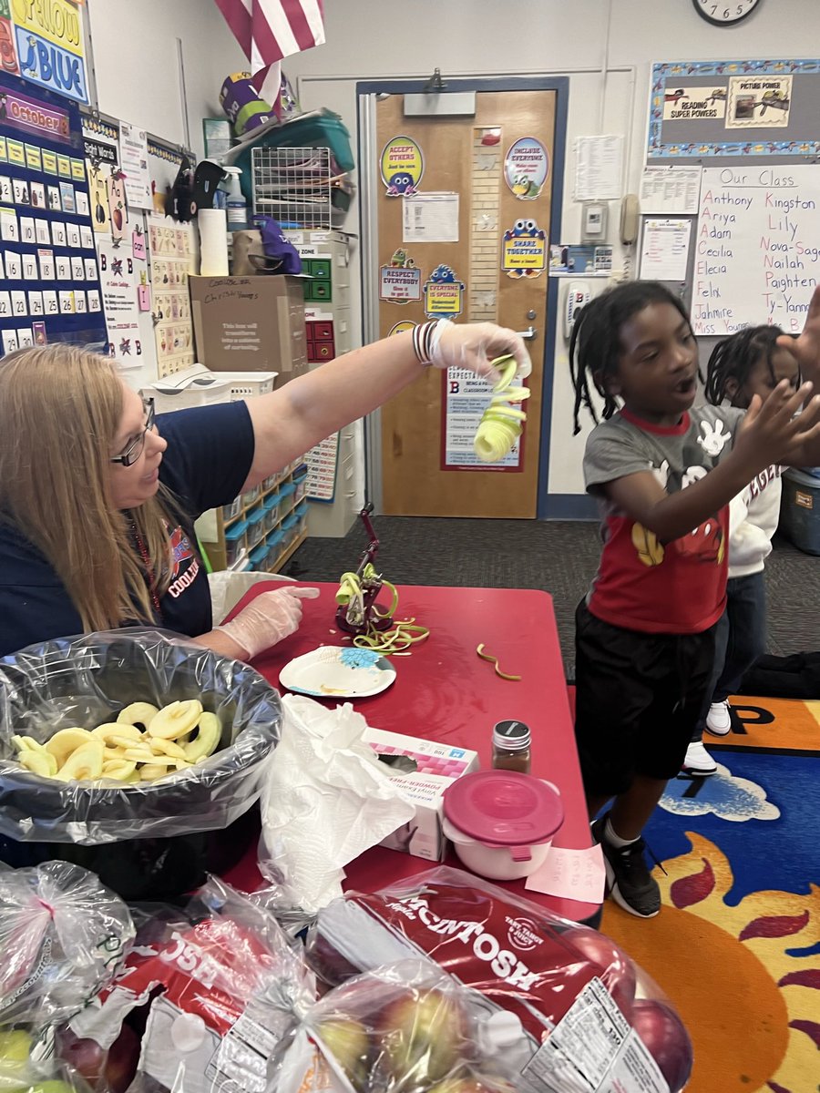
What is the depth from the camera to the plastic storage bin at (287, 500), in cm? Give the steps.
Edge pixels: (286, 483), (286, 513)
Actual span across the line of sight: about 14.5 cm
Span in pixels = 513 - 483 = 30 px
Focal length: about 770 px
Depth = focal length * actual span / span in pixels = 770 * 14.5 / 30 = 372.2 cm
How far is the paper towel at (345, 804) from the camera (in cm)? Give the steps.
Edge pixels: (311, 699), (311, 914)
Actual span across the line of sight: about 21.6 cm
Span in pixels = 914 - 699 = 215 px
Depth = focal length * actual span / span in pixels = 770 * 21.6 / 215 = 77.4 cm
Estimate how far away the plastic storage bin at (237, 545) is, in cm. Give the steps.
Edge pixels: (236, 521), (234, 564)
Actual span across the line of sight: about 16.2 cm
Span in pixels = sqrt((236 - 234)^2 + (564 - 521)^2) = 43 px
Depth = focal length * actual span / span in pixels = 770 * 16.2 / 43 = 290.1 cm
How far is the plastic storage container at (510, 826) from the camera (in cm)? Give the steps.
Edge pixels: (440, 822), (563, 822)
Actual span across the line of sight: about 12.0 cm
Span in pixels = 563 - 440 = 123 px
Depth = focal length * actual span / span in pixels = 770 * 12.0 / 123 = 75.1 cm
